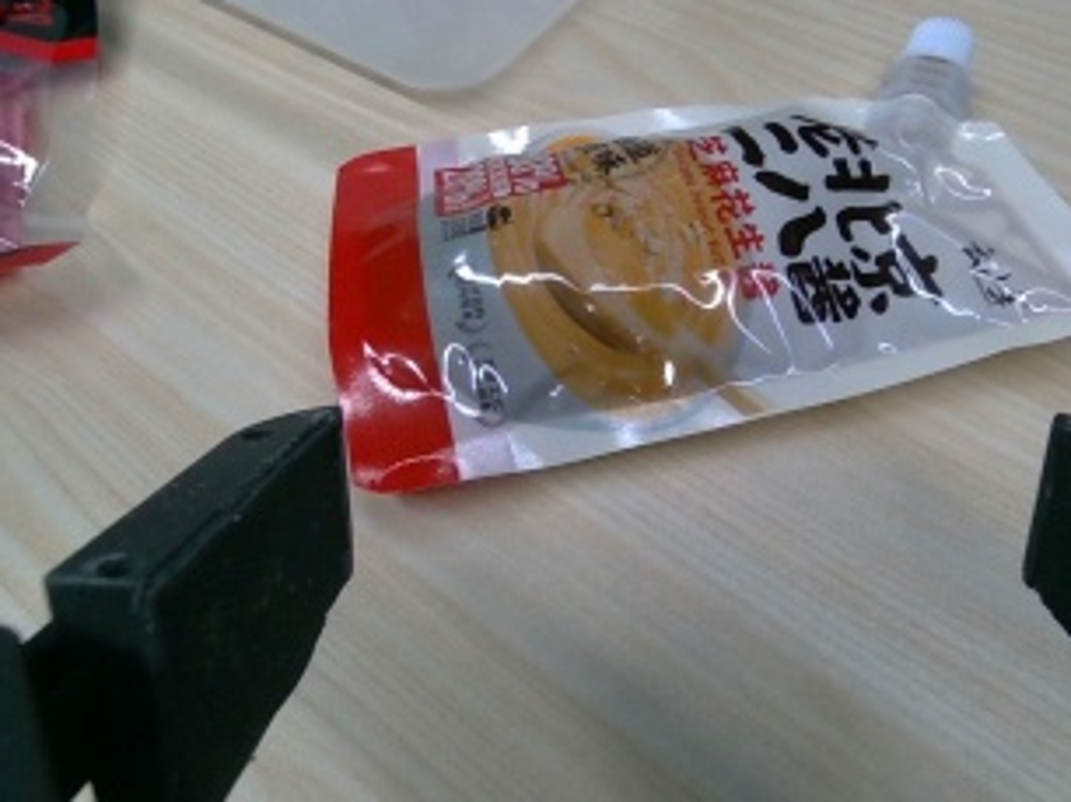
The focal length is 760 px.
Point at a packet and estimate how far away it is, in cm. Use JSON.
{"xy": [631, 281], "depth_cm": 15.7}
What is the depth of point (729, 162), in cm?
17.3
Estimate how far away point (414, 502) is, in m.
0.148
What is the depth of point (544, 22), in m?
0.226
